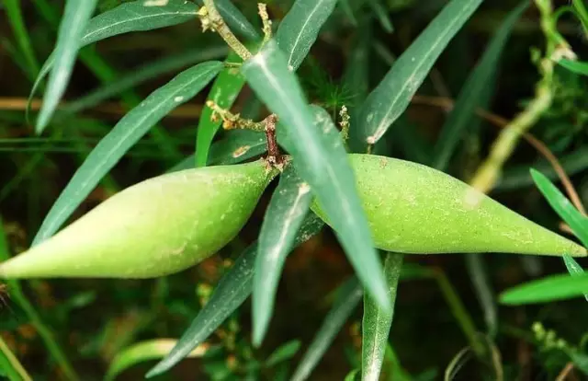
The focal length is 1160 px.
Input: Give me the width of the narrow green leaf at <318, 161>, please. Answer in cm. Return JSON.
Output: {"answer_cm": 1.0}
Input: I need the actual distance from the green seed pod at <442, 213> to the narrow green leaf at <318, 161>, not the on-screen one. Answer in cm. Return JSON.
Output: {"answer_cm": 4.7}
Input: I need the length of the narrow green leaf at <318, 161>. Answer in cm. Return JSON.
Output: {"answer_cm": 5.6}
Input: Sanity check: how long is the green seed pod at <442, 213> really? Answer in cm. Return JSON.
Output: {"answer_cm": 6.1}
